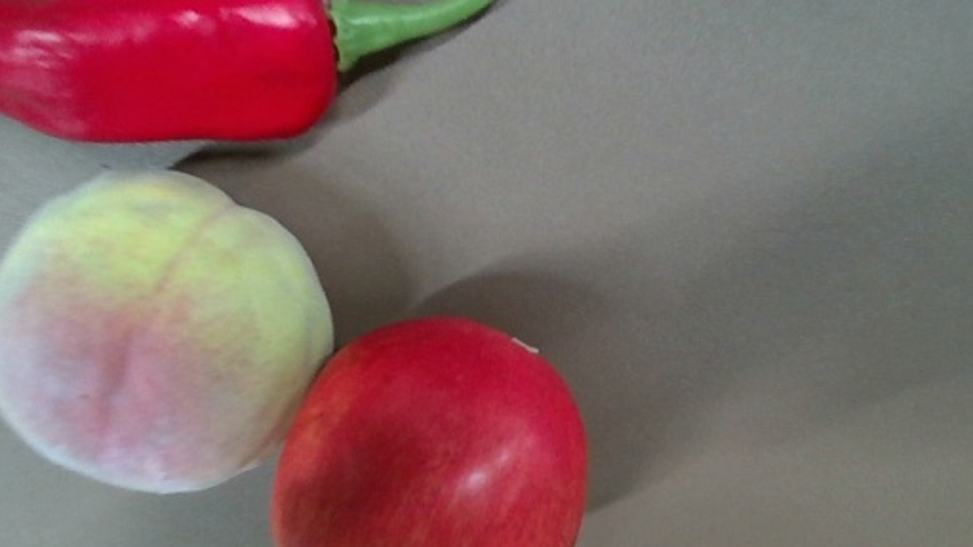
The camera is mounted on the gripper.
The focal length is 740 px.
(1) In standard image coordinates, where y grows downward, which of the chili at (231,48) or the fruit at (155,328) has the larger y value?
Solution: the fruit
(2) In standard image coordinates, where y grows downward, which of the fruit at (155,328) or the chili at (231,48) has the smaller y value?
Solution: the chili
